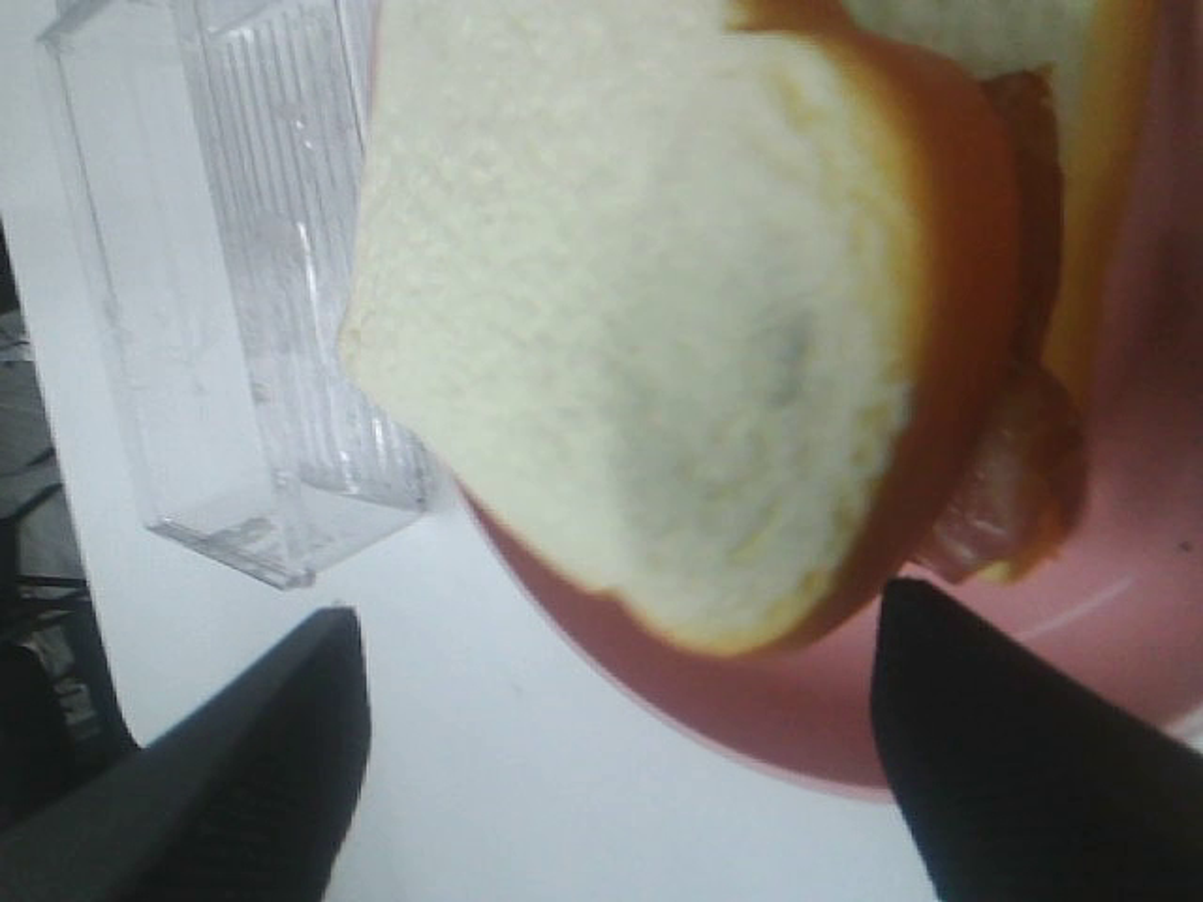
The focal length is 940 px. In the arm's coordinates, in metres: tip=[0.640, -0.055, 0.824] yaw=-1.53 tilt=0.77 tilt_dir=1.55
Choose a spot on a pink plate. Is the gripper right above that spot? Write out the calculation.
Pink plate: pixel (1113, 609)
Spot straight below the gripper: (736, 582)
Gap right in the picture ≈ 0.040 m
Gap up in the picture ≈ -0.007 m
Picture right, in the arm's axes = (cos(yaw), sin(yaw)) = (cos(-1.53), sin(-1.53)) = (0.041, -0.999)
Picture up, in the arm's axes = (-sin(yaw), cos(yaw)) = (0.999, 0.041)
Move = gap right × picture right + gap up × picture up = 0.040 × (0.041, -0.999) + (-0.007) × (0.999, 0.041) = (-0.005, -0.040) m
Target = tip + move = (0.640, -0.055) + (-0.005, -0.040) = (0.635, -0.095) m
Distance to move = √((-0.005)² + (-0.040)²) = 0.040 m
Lined up (within 0.02 m)? 0.040 ≥ 0.02, so no
